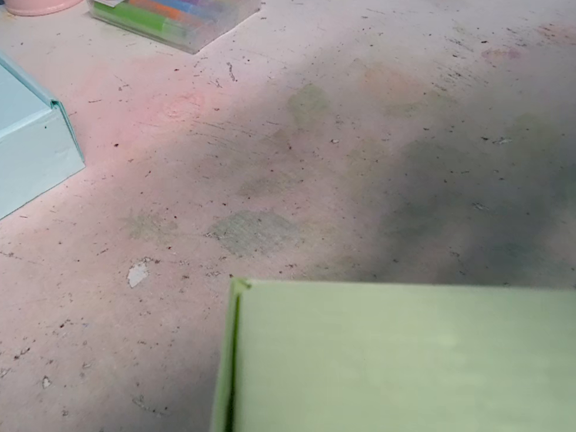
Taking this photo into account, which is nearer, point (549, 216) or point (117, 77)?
point (549, 216)

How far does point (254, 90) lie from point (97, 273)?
17.8 centimetres

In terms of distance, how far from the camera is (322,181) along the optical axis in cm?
24.2

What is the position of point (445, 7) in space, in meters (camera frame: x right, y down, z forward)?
(0.138, -0.175, 0.398)

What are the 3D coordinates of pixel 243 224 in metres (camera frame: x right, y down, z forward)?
(-0.027, 0.005, 0.219)

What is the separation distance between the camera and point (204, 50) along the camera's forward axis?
34.8 centimetres

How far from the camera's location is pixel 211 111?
0.288 metres

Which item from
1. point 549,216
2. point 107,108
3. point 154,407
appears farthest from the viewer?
point 107,108

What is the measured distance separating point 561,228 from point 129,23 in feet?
1.204

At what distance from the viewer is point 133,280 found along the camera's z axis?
0.191m

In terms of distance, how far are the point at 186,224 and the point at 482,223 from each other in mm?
158

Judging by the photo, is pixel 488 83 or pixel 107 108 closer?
pixel 107 108

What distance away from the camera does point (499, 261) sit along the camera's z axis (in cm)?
20.8

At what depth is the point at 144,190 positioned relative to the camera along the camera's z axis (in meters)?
0.234

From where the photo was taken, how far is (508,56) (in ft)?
1.115

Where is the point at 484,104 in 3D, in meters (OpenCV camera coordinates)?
(0.130, -0.069, 0.298)

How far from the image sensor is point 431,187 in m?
0.242

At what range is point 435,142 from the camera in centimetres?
26.9

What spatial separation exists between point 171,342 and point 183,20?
0.280 m

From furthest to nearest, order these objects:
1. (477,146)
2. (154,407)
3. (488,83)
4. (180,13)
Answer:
(180,13) → (488,83) → (477,146) → (154,407)

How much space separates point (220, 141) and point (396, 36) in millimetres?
191

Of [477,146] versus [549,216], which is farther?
[477,146]

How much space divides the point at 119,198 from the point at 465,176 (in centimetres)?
20.4
